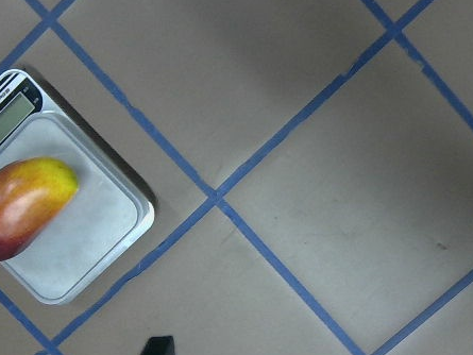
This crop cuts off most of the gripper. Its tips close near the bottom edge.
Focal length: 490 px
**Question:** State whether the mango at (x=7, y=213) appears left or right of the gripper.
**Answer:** Left

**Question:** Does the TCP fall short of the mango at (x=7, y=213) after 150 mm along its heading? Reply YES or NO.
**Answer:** YES

